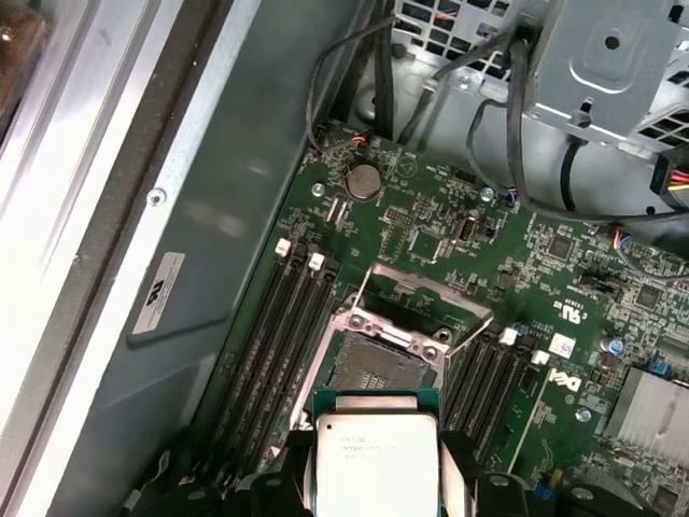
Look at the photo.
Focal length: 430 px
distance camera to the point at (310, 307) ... 254 millimetres
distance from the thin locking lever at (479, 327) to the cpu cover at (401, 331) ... 47 millimetres
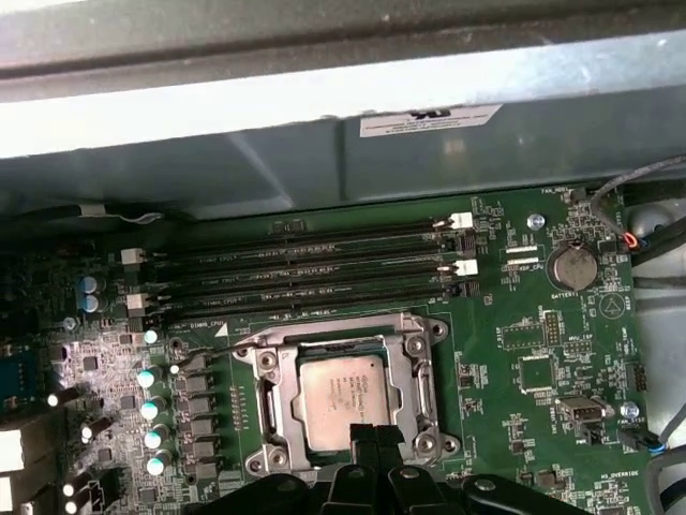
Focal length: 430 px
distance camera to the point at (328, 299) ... 201 millimetres
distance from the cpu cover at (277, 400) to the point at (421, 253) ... 96 millimetres
